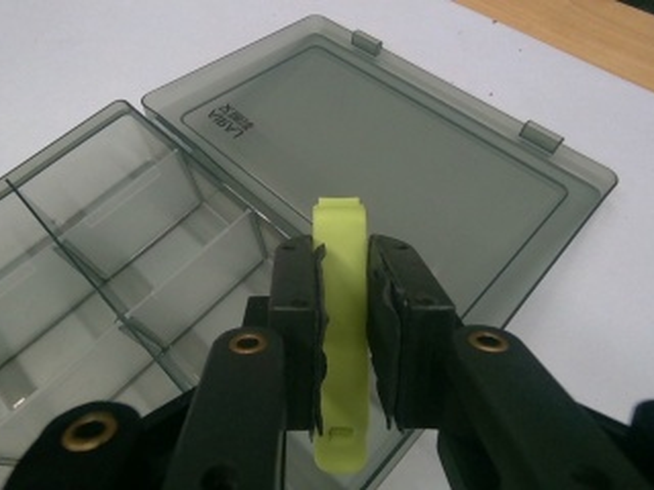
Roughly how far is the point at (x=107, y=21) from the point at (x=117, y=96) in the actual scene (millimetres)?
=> Around 81 millimetres.
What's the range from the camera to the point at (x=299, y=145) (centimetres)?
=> That's 23.3 centimetres.
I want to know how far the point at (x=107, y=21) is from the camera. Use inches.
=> Depth: 12.2 inches.
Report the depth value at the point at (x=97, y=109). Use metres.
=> About 0.267 metres.
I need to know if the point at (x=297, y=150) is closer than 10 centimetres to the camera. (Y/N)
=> N.
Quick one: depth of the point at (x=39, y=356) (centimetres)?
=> Estimated at 19.0 centimetres.
